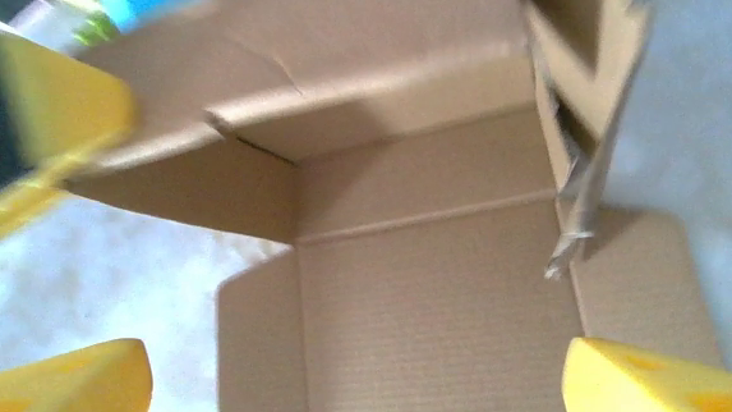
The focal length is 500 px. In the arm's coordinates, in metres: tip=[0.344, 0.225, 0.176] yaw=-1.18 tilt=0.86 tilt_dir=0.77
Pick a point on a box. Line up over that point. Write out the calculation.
Box: pixel (385, 108)
Spot straight below the gripper: (495, 351)
Error right in the image ≈ -0.037 m
Error up in the image ≈ 0.117 m
Image right, in the arm's axes = (cos(yaw), sin(yaw)) = (cos(-1.18), sin(-1.18)) = (0.381, -0.925)
Image up, in the arm's axes = (-sin(yaw), cos(yaw)) = (0.925, 0.381)
Move = error right * image right + error up * image up = -0.037 * (0.381, -0.925) + 0.117 * (0.925, 0.381) = (0.094, 0.079) m
Target = tip + move = (0.344, 0.225) + (0.094, 0.079) = (0.438, 0.304) m
Length of the move = sqrt(0.094^2 + 0.079^2) = 0.123 m
Already lined up (within 0.02 m)? 0.123 >= 0.02, so no
